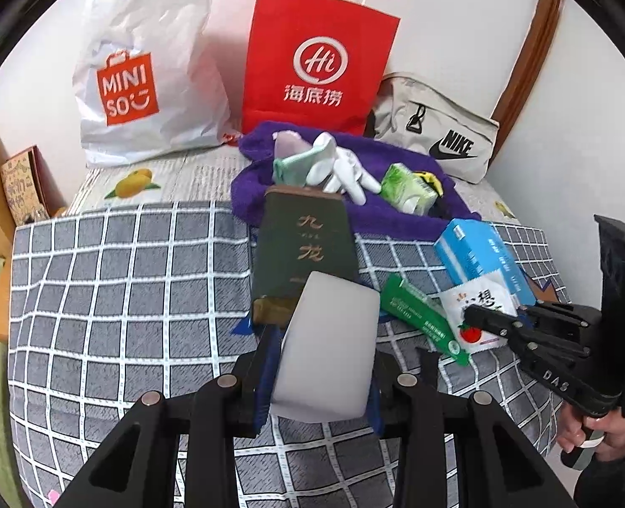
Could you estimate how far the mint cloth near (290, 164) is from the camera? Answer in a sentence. The camera is separated from the mint cloth near (290, 164) by 25.6cm.
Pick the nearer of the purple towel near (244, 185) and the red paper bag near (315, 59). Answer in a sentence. The purple towel near (244, 185) and the red paper bag near (315, 59) differ in depth, and the closer of them is the purple towel.
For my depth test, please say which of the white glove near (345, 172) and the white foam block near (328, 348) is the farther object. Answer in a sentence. Between the white glove near (345, 172) and the white foam block near (328, 348), the more distant from the lens is the white glove.
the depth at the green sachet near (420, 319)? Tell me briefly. The depth of the green sachet near (420, 319) is 24.4cm.
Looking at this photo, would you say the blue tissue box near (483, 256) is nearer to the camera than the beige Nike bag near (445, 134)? yes
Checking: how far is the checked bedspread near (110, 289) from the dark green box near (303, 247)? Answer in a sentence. The actual distance between the checked bedspread near (110, 289) and the dark green box near (303, 247) is close to 19.3cm.
